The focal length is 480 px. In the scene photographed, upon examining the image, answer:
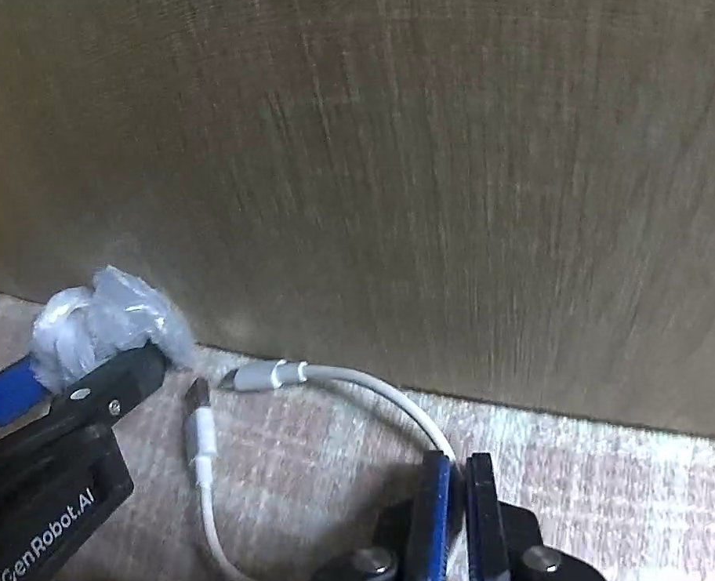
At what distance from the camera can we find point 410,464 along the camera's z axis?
5.24 inches

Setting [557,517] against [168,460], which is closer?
[557,517]

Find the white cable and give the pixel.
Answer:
[329,378]

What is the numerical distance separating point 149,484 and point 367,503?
8.1 centimetres

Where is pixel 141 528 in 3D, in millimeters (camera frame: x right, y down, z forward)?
(-79, 78, 142)

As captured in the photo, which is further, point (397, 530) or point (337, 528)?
point (337, 528)

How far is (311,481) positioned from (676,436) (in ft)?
0.362

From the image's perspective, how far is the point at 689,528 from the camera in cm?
9.8

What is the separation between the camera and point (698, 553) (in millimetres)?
93

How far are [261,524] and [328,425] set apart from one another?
0.038m

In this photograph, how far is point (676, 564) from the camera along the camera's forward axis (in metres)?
0.094

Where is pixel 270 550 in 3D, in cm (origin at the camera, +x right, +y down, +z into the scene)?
(-2.9, 7.6, 12.8)

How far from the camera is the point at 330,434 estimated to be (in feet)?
0.473

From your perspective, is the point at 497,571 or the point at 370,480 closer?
the point at 497,571

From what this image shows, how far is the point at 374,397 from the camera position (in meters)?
0.146

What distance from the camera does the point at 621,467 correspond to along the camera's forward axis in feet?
0.373

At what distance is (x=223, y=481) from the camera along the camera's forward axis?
0.143 meters
